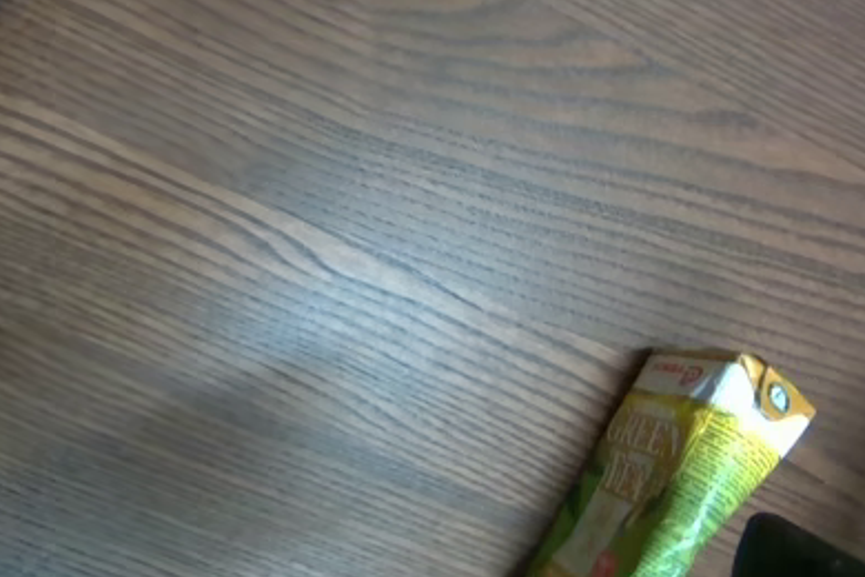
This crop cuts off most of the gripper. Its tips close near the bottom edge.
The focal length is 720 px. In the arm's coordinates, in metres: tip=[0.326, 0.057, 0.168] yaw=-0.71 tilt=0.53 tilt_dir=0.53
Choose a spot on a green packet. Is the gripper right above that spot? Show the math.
Green packet: pixel (710, 420)
Spot straight below the gripper: (252, 409)
Offset right in the picture ~ 0.150 m
Offset up in the picture ~ 0.000 m
Picture right, in the arm's axes = (cos(yaw), sin(yaw)) = (cos(-0.71), sin(-0.71)) = (0.758, -0.652)
Picture up, in the arm's axes = (-sin(yaw), cos(yaw)) = (0.652, 0.758)
Move = offset right * picture right + offset up * picture up = 0.150 * (0.758, -0.652) + 0.000 * (0.652, 0.758) = (0.114, -0.098) m
New position = tip + move = (0.326, 0.057) + (0.114, -0.098) = (0.440, -0.041) m
Distance to move = sqrt(0.114**2 + (-0.098)**2) = 0.150 m
Lined up (within 0.02 m)? 0.150 >= 0.02, so no
